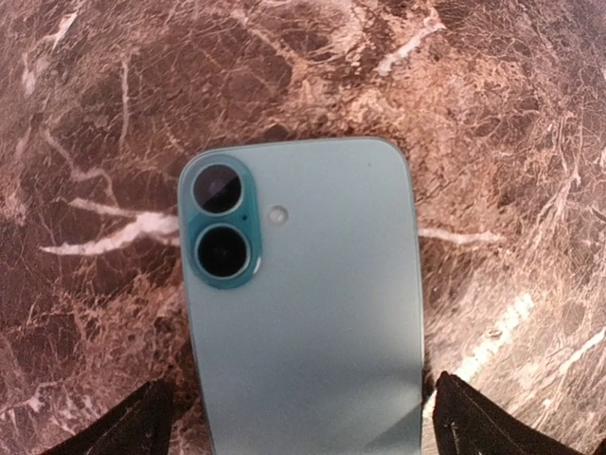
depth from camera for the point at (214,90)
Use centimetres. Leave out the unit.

10.1

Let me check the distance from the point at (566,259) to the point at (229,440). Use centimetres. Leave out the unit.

14.6

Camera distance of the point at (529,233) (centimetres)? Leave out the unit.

10.2

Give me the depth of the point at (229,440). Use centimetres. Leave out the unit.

9.0

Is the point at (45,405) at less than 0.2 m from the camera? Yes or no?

yes

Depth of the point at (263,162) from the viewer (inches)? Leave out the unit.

3.7

